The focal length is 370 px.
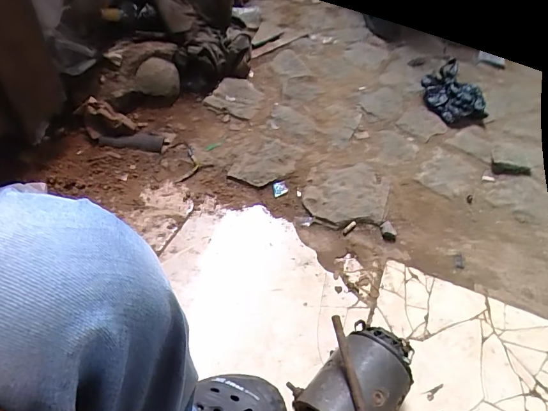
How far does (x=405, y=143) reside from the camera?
2.848ft

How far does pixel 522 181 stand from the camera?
2.714 feet

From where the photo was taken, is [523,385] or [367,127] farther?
[367,127]

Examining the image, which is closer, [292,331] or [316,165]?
[292,331]

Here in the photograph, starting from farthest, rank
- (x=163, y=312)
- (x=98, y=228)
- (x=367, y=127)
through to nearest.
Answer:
(x=367, y=127) → (x=163, y=312) → (x=98, y=228)

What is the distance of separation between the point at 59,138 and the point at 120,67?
19.3 cm

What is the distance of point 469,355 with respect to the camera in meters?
0.617

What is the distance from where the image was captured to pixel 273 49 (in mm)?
914

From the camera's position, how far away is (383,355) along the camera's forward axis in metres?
0.498

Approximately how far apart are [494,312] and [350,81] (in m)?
0.603

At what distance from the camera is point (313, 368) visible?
1.937 ft

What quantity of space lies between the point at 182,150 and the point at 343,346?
528mm

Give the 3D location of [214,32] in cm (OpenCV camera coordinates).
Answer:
(-12.7, -36.6, 78.5)

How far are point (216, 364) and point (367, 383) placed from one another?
234mm

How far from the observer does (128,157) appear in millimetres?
785

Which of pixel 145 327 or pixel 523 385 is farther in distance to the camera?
pixel 523 385

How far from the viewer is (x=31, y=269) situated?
0.157 meters

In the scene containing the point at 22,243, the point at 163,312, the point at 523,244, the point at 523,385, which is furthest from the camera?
the point at 523,244

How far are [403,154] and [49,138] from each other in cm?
76.5

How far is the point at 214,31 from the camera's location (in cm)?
77.9

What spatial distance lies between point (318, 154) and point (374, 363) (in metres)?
0.469

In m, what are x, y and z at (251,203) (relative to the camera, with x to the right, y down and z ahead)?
(-0.046, -0.003, 0.770)

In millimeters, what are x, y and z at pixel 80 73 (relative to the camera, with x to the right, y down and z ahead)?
(-408, -278, 780)
